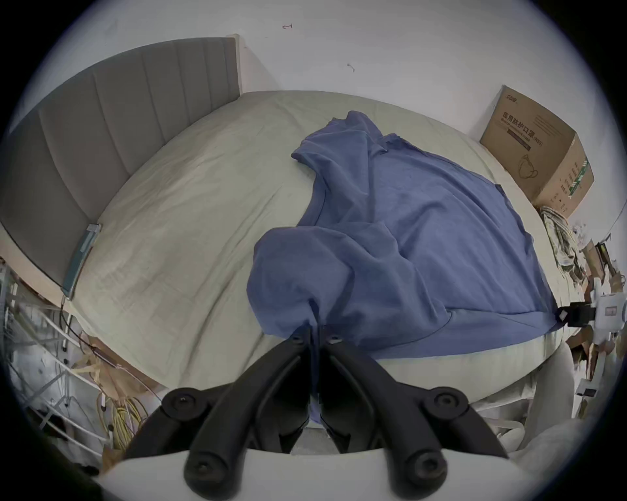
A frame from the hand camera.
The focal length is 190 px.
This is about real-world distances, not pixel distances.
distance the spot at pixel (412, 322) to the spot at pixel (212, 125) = 66.5 centimeters
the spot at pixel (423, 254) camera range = 19.3 centimeters
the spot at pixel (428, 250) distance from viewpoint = 19.7 centimeters
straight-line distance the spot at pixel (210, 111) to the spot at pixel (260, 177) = 62.8 centimeters
